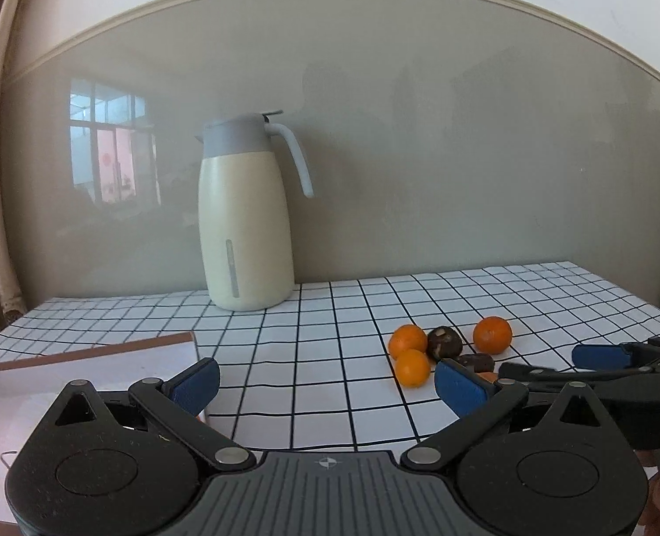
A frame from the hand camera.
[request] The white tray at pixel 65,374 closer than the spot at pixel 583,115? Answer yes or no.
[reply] Yes.
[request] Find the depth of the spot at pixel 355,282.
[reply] 53.8 cm.
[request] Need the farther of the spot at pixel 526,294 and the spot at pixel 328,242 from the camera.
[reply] The spot at pixel 328,242.
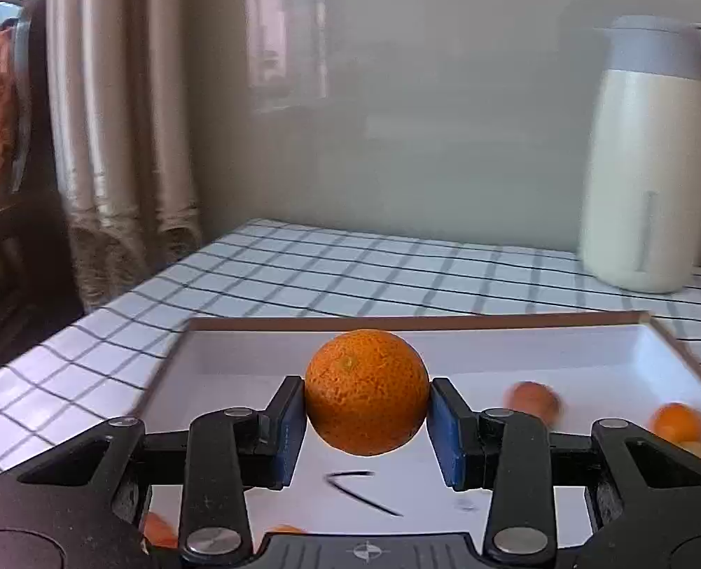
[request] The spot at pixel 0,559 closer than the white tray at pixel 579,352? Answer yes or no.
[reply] Yes.
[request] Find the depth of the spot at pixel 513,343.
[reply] 35.1 cm.
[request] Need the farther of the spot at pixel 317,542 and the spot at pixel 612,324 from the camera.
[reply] The spot at pixel 612,324.
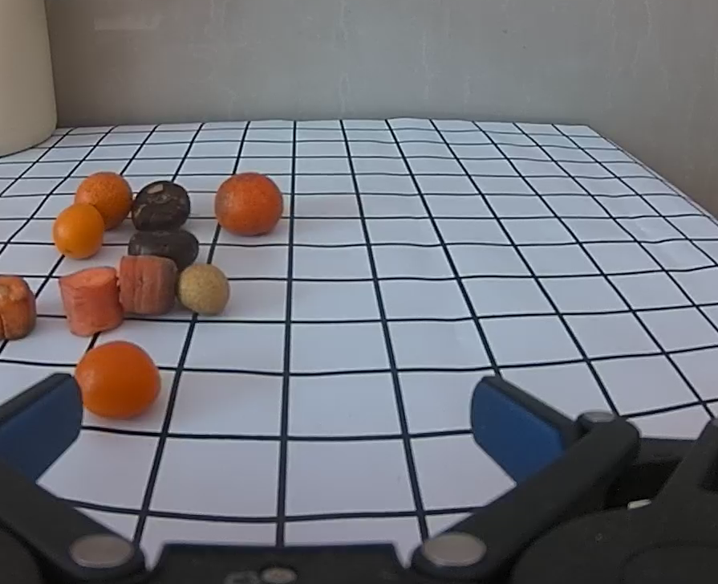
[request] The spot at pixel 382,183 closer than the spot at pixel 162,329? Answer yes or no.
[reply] No.
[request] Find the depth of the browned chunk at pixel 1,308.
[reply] 25.4 cm.
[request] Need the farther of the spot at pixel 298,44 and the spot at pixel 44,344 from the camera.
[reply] The spot at pixel 298,44.
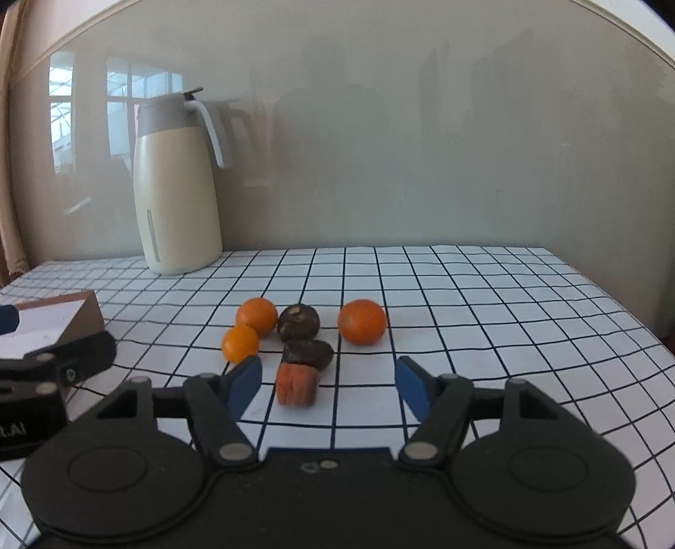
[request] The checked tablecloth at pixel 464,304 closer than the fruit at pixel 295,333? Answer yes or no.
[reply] No.
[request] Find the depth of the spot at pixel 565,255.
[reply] 49.5 cm.
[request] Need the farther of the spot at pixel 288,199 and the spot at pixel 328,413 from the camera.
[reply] The spot at pixel 288,199.
